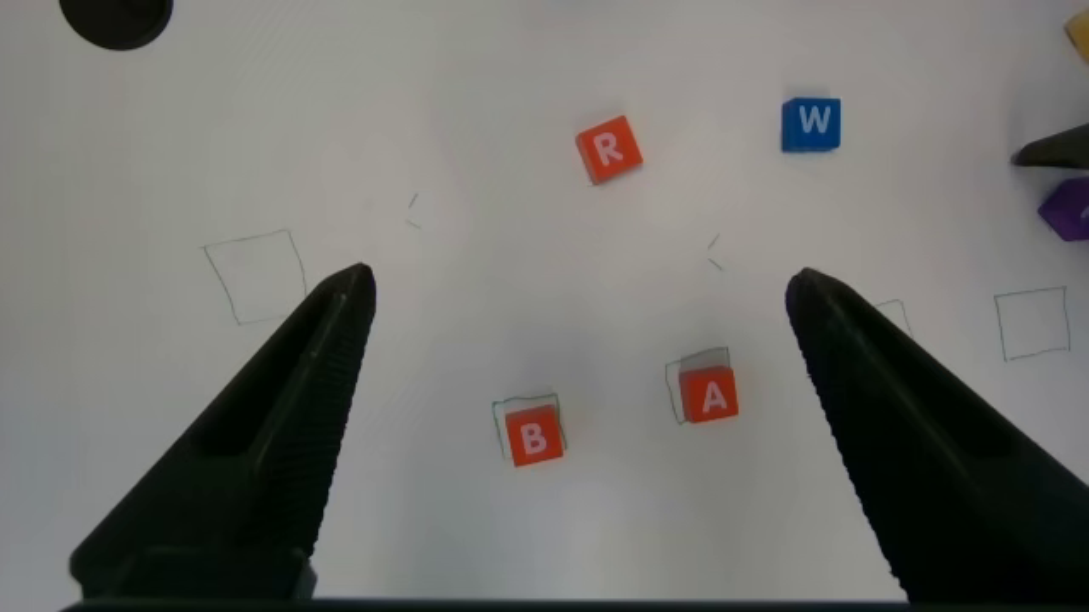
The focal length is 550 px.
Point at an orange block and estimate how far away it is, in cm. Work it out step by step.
Position in the image: (610, 155)
Edges: (584, 160), (633, 139)
Apparent span = sqrt((633 - 584)^2 + (160 - 139)^2) = 53 px
Real span: about 3.0 cm
Distance = focal length * real span / apparent span = 550 * 3.0 / 53 = 31.1 cm
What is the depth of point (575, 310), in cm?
33.6
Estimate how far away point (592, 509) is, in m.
0.343
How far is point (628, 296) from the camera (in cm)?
33.8
